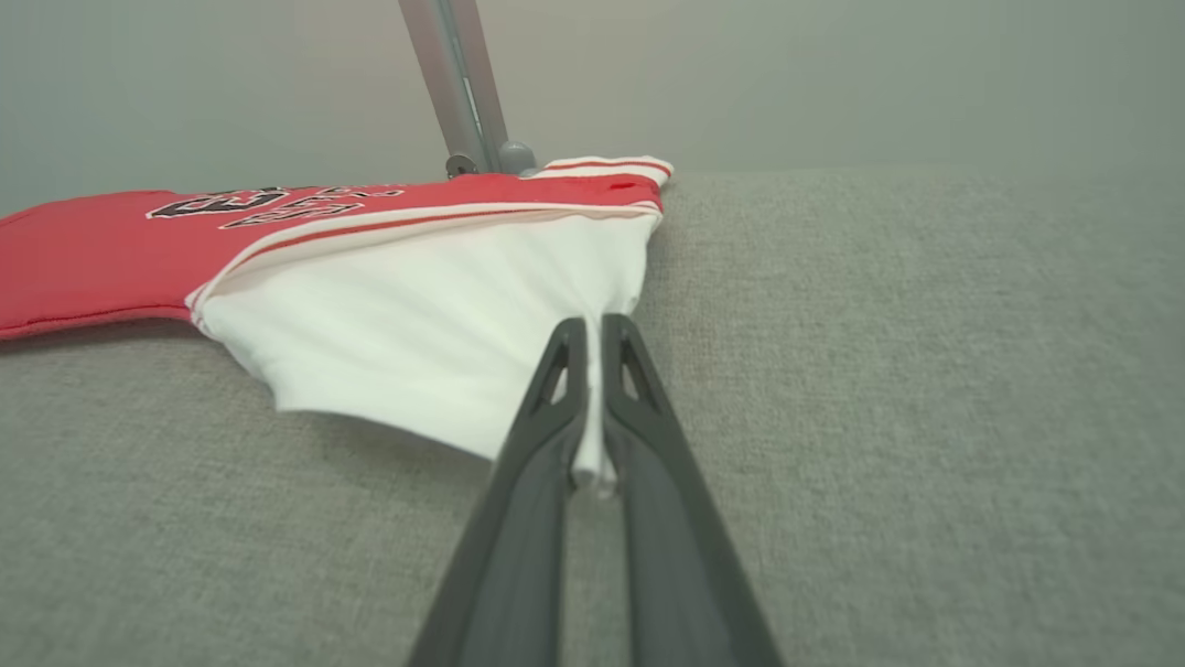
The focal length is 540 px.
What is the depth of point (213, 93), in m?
0.610
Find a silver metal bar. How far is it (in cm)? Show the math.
Location: (444, 39)
Opposite edges: (412, 43), (480, 22)
Size in pixels = √((480 − 412)² + (43 − 22)²) = 71 px
True size ≈ 7.4 cm
Distance from the camera = focal length × true size / size in pixels = 540 × 7.4 / 71 = 56.3 cm
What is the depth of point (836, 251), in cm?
23.0
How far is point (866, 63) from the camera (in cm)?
48.2
